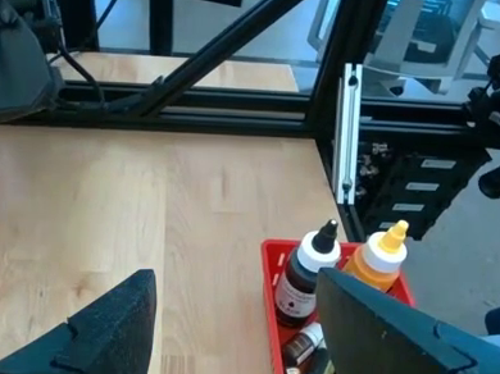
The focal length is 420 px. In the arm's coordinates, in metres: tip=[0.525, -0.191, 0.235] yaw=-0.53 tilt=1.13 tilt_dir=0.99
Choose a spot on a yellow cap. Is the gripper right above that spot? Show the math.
Yellow cap: pixel (392, 238)
Going straight down, the gripper lands: below the image
Offset right in the image ≈ 0.135 m
Offset up in the image ≈ 0.121 m
Image right, in the arm's axes = (cos(yaw), sin(yaw)) = (cos(-0.53), sin(-0.53)) = (0.863, -0.506)
Image up, in the arm's axes = (-sin(yaw), cos(yaw)) = (0.506, 0.863)
Move = offset right · image right + offset up · image up = 0.135 · (0.863, -0.506) + 0.121 · (0.506, 0.863) = (0.178, 0.036) m
Goal = tip + move = (0.525, -0.191) + (0.178, 0.036) = (0.703, -0.155) m
Length of the move = √(0.178² + 0.036²) = 0.182 m
Lined up (within 0.02 m)? 0.182 ≥ 0.02, so no
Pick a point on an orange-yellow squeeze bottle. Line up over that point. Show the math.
Orange-yellow squeeze bottle: pixel (373, 264)
Going straight down, the gripper lands: below the image
Offset right in the image ≈ 0.130 m
Offset up in the image ≈ 0.117 m
Image right, in the arm's axes = (cos(yaw), sin(yaw)) = (cos(-0.53), sin(-0.53)) = (0.863, -0.506)
Image up, in the arm's axes = (-sin(yaw), cos(yaw)) = (0.506, 0.863)
Move = offset right · image right + offset up · image up = 0.130 · (0.863, -0.506) + 0.117 · (0.506, 0.863) = (0.171, 0.035) m
Goal = tip + move = (0.525, -0.191) + (0.171, 0.035) = (0.696, -0.156) m
Length of the move = √(0.171² + 0.035²) = 0.175 m
Lined up before moving (within 0.02 m)? 0.175 ≥ 0.02, so no
